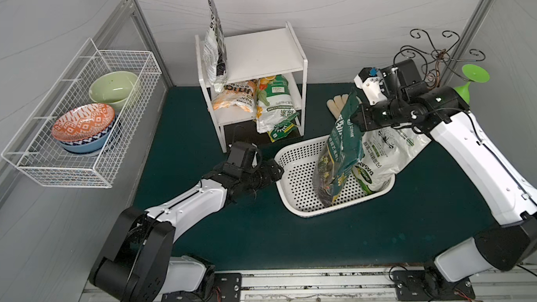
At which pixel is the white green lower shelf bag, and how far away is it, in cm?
(275, 105), 88.9 cm
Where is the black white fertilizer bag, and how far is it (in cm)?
(215, 63), 68.8 cm
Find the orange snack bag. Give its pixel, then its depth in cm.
(243, 95), 86.1 cm
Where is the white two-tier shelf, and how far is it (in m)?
(266, 54), 0.888 m
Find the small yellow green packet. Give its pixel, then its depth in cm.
(278, 133), 102.5 cm
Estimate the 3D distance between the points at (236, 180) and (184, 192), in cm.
13.2
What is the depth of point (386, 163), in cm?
84.2
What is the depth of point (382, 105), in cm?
62.9
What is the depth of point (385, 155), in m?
0.844
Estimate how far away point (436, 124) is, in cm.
49.7
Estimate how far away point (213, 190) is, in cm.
59.8
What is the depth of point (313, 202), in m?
0.900
